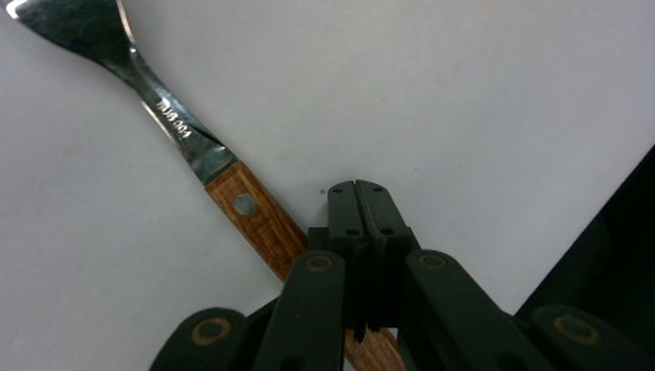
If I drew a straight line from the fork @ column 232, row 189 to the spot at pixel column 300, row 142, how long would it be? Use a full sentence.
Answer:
As the crow flies, the fork @ column 232, row 189 to the spot at pixel column 300, row 142 is 1.0 inches.
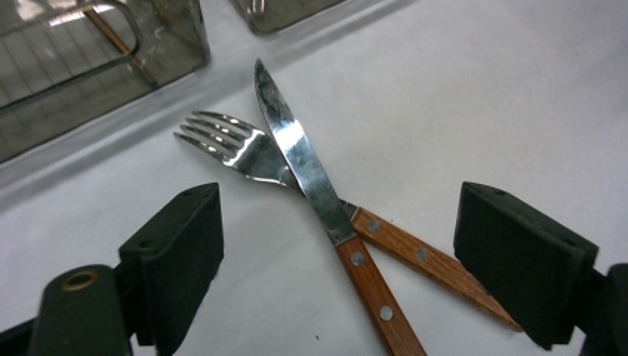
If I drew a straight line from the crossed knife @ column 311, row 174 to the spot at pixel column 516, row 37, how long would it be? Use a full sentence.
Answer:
As the crow flies, the crossed knife @ column 311, row 174 to the spot at pixel column 516, row 37 is 7.5 inches.
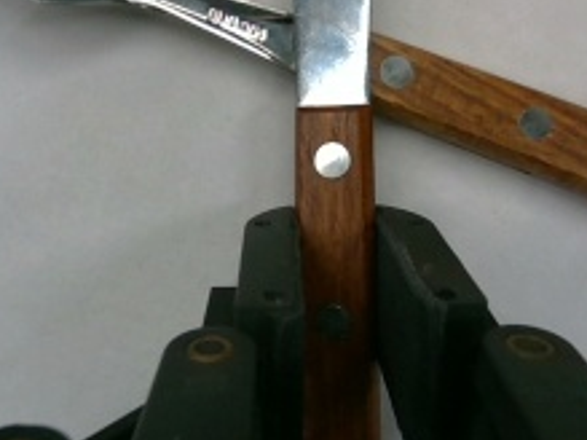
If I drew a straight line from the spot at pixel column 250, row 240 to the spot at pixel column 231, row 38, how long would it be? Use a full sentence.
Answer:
As the crow flies, the spot at pixel column 250, row 240 to the spot at pixel column 231, row 38 is 1.8 inches.
